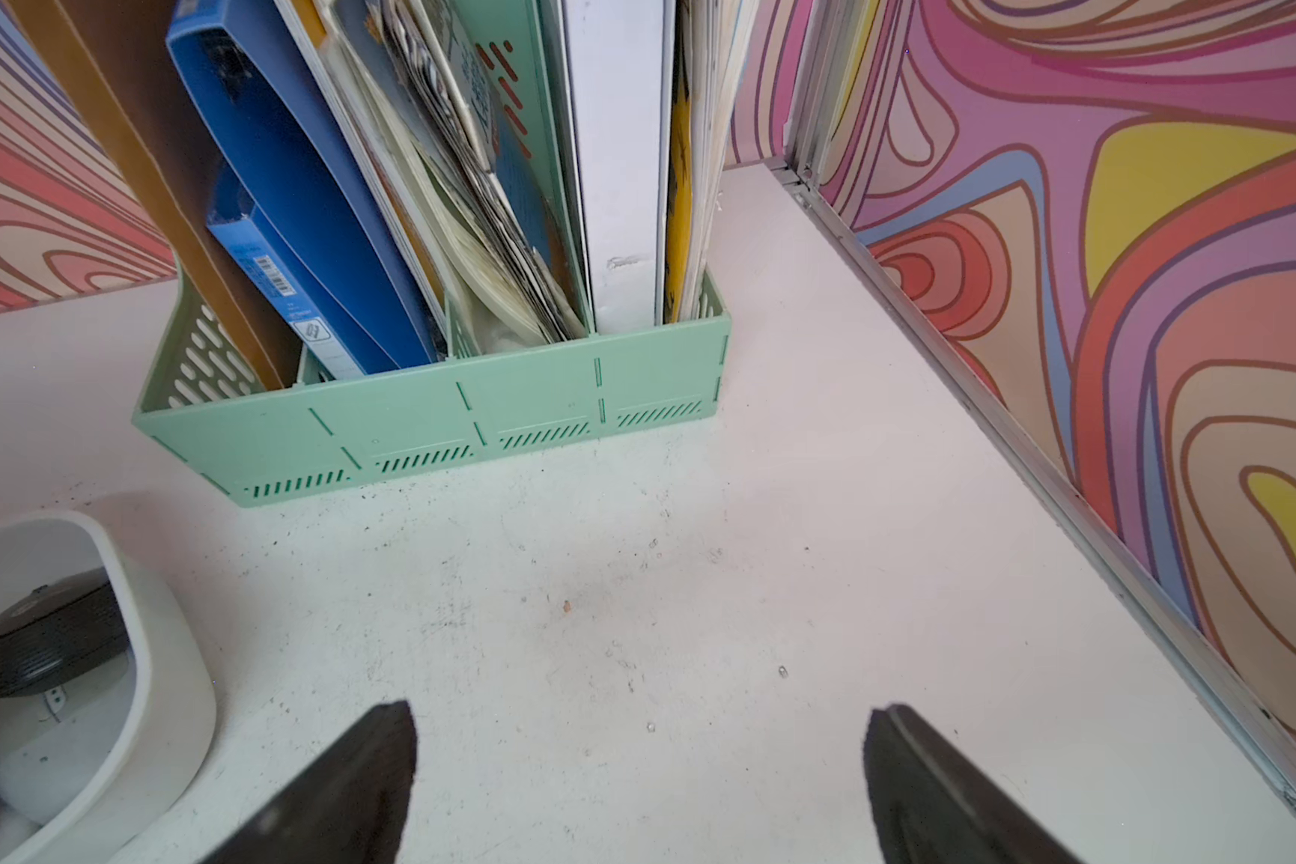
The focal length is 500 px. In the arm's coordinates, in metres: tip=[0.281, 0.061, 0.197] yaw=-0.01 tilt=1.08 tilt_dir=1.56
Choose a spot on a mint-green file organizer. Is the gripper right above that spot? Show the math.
Mint-green file organizer: pixel (311, 438)
Where the gripper would land: (648, 793)
Gap right in the image ~ -0.202 m
Gap up in the image ~ 0.160 m
Image right, in the arm's axes = (cos(yaw), sin(yaw)) = (cos(-0.01), sin(-0.01)) = (1.000, -0.010)
Image up, in the arm's axes = (-sin(yaw), cos(yaw)) = (0.010, 1.000)
Move = gap right * image right + gap up * image up = -0.202 * (1.000, -0.010) + 0.160 * (0.010, 1.000) = (-0.200, 0.162) m
Goal = tip + move = (0.281, 0.061) + (-0.200, 0.162) = (0.081, 0.223) m
Length of the move = sqrt((-0.200)**2 + 0.162**2) = 0.257 m
Lined up (within 0.02 m)? 0.257 >= 0.02, so no
